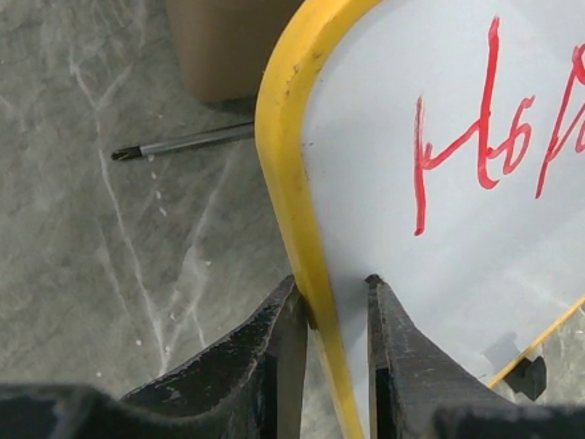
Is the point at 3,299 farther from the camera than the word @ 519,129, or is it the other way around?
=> The point at 3,299.
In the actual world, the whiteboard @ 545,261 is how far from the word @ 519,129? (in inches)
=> 4.3 inches.
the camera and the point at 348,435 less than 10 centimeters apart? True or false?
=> False.
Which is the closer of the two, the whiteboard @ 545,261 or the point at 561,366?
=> The whiteboard @ 545,261.
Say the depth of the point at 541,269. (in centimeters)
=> 23.0 centimeters.
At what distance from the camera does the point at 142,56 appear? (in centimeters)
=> 32.0 centimeters.
